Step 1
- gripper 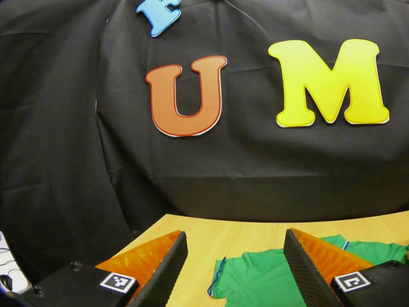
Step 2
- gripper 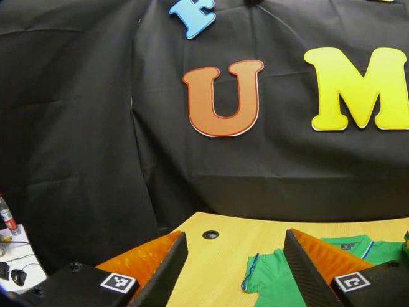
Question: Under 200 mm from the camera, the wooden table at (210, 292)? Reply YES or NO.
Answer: NO

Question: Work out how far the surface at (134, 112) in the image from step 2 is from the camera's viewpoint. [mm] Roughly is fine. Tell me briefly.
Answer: 806 mm, roughly.

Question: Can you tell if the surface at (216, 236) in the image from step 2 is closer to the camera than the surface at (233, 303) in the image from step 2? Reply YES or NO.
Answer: NO

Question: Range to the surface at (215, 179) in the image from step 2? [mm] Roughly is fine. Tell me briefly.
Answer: I'd say 715 mm.

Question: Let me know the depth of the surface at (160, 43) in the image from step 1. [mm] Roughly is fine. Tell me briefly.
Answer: Estimated at 694 mm.

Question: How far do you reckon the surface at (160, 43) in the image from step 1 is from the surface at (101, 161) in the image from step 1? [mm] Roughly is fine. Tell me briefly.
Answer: I get 586 mm.

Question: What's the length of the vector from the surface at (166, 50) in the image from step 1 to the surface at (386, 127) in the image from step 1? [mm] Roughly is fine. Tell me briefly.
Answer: Looks like 832 mm.

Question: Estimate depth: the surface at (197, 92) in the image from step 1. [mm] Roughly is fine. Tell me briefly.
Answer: About 641 mm from the camera.

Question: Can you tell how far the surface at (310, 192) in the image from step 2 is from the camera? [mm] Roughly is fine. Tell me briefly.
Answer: 554 mm or so.

